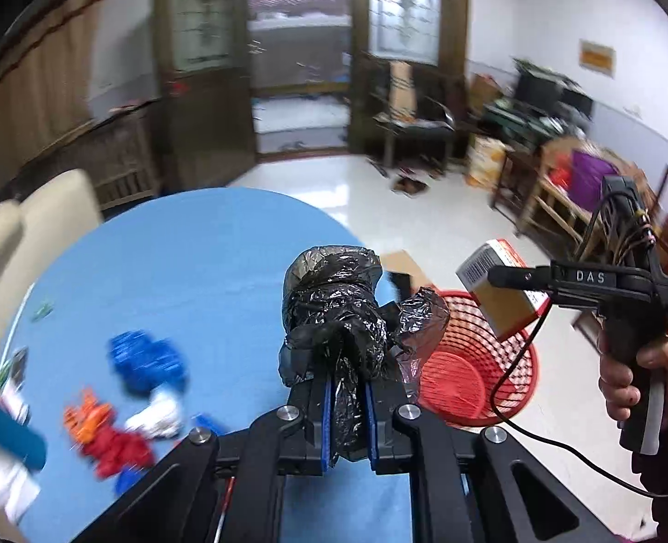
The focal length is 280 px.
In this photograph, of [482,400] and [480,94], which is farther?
[480,94]

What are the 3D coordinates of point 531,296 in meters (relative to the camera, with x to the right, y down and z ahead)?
(0.155, 0.018, 0.181)

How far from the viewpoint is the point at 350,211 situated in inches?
69.26

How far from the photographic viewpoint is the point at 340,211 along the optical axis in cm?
177.3

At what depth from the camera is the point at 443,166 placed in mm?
2208

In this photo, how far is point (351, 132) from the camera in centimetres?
246.9

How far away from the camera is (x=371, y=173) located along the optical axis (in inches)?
87.52

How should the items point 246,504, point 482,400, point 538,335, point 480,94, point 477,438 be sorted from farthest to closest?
point 480,94 > point 538,335 > point 482,400 > point 477,438 > point 246,504

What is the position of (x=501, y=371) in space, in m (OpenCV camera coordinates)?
(0.303, 0.178, 0.424)

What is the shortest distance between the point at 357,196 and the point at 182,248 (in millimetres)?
1586

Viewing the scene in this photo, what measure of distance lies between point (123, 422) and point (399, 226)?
1602 mm

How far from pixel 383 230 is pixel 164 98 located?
5.263 feet

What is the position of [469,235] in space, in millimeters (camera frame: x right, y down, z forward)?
(821, -225, 1565)

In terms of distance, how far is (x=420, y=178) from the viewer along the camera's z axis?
2.137 meters

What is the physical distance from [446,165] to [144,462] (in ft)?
8.410

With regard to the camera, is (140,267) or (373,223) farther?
(373,223)

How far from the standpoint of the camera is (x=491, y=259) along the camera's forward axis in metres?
0.207

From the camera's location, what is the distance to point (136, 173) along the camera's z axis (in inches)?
63.29

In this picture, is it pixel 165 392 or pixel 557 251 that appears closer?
pixel 165 392

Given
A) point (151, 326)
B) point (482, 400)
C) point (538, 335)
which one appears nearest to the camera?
point (151, 326)

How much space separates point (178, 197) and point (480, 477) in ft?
2.551

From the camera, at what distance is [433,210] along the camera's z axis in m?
1.776

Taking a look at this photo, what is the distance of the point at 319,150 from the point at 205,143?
1.235m
